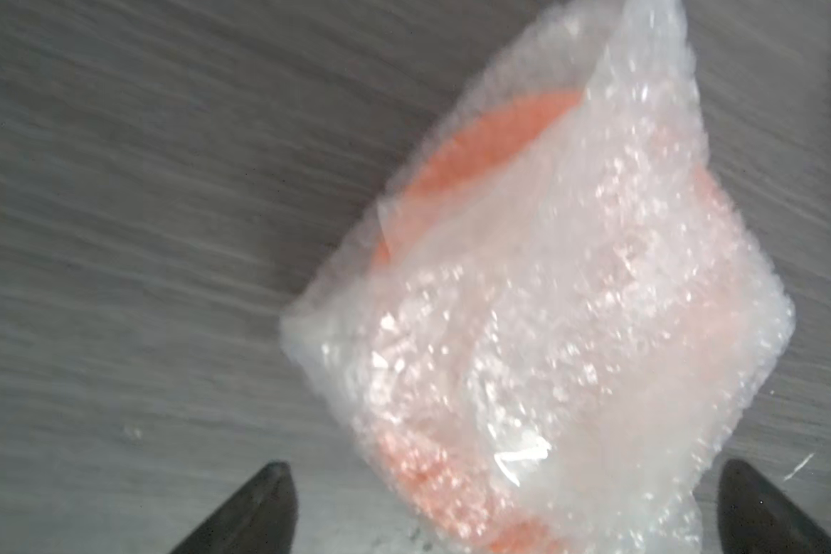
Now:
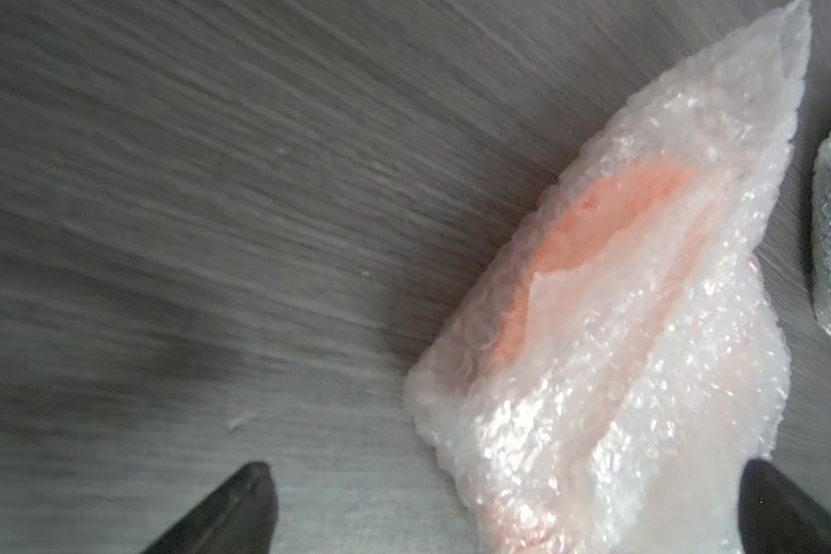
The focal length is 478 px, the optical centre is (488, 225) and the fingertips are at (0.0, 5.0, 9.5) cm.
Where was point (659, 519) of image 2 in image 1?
[588, 471]
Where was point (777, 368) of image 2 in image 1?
[765, 320]
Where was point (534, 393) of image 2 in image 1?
[394, 316]
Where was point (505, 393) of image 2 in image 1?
[361, 316]
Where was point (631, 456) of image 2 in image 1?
[523, 393]
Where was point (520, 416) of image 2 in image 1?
[378, 338]
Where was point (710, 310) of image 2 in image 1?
[635, 245]
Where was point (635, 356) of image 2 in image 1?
[519, 286]
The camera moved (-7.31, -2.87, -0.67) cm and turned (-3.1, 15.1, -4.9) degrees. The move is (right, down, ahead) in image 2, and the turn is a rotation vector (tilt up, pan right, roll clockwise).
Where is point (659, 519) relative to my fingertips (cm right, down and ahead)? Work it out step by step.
Same point in image 1: (588, 471)
Lens distortion: small
Without the rotation = (588, 471) rotated by (3.1, -15.1, 4.9) degrees = (440, 438)
Shift in x = 440 - 659 = -219 px
Pixels from centre = 440 - 488 = -48 px
Depth = (focal length * move right - pixels from centre * move ahead) / shift = (478 * (-7.31) - (-48) * (-0.67)) / (-219) = (-3494.18 - 32.16) / (-219) = -3526.34 / (-219) = 16.1 cm
Right of the camera ≈ 5.8 cm
Down from the camera ≈ 9.3 cm
From the fingertips = (right, down, depth) - fingertips = (5.8, 9.3, 16.1) - (0.0, 5.0, 9.5) = (5.8, 4.3, 6.6) cm
Would the fingertips close on that exact spot? no
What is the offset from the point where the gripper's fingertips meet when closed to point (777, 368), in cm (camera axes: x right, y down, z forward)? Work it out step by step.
Same point in image 1: (765, 320)
Lens distortion: small
Without the rotation = (765, 320) rotated by (3.1, -15.1, 4.9) degrees = (608, 301)
Shift in x = 608 - 777 = -169 px
Pixels from centre = 608 - 488 = 120 px
Depth = (focal length * move right - pixels from centre * move ahead) / shift = (478 * (-7.31) - 120 * (-0.67)) / (-169) = (-3494.18 - (-80.4)) / (-169) = -3413.78 / (-169) = 20.2 cm
Right of the camera ≈ 12.2 cm
Down from the camera ≈ 5.7 cm
From the fingertips = (right, down, depth) - fingertips = (12.2, 5.7, 20.2) - (0.0, 5.0, 9.5) = (12.2, 0.7, 10.7) cm
Would the fingertips close on that exact spot? no
